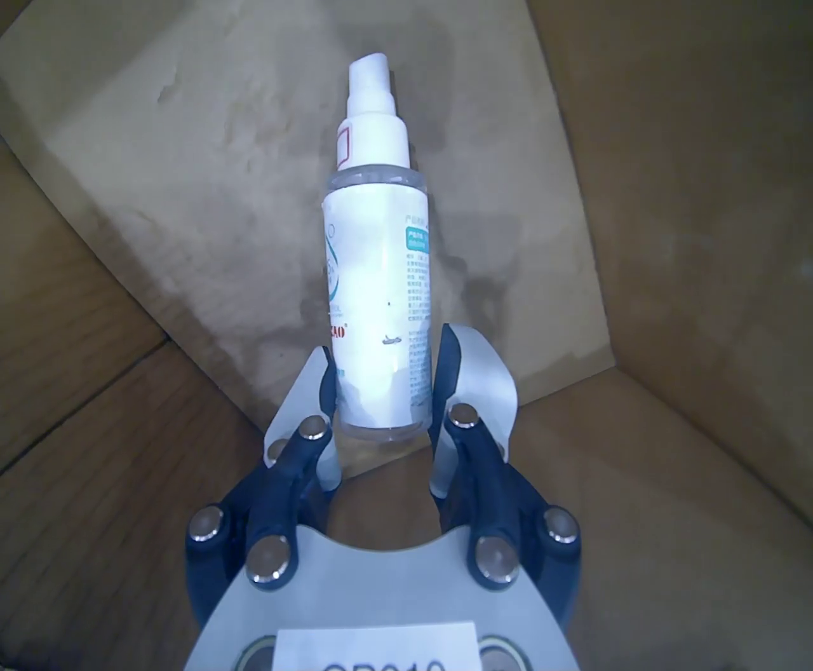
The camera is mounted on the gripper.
How far does the camera sit from the spray bottle at <376, 208> (centimetres)? No need to be exact.
9

How wide do my fingers need to spread to hold the spray bottle at <376, 208> (centimetres)? No need to be exact.
3

The spray bottle at <376, 208> — how long is it (centimetres)? No need to be exact.
13

